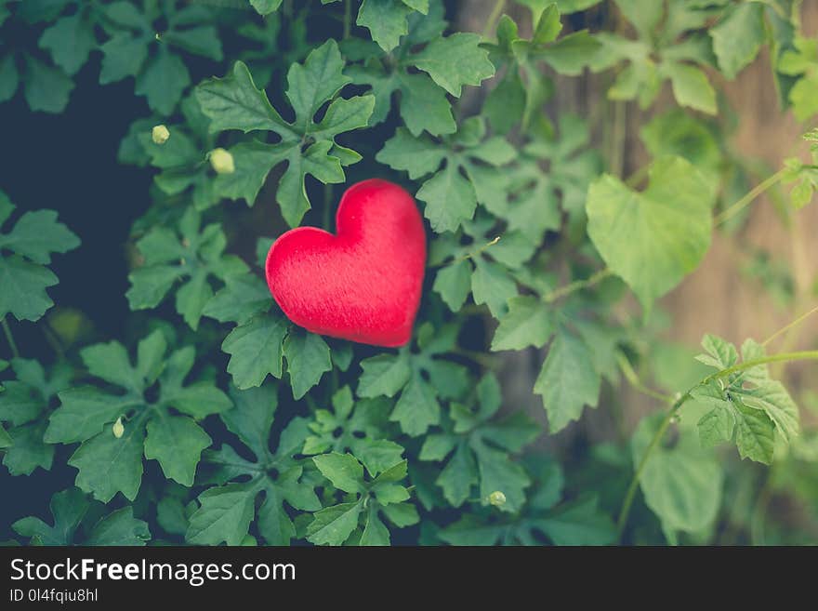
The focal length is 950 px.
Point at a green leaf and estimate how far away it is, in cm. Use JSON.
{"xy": [293, 136], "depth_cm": 26.5}
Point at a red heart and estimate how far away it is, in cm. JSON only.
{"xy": [354, 268], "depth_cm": 26.1}
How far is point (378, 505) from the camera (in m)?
0.267
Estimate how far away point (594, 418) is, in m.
0.355
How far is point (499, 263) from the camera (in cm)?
28.8
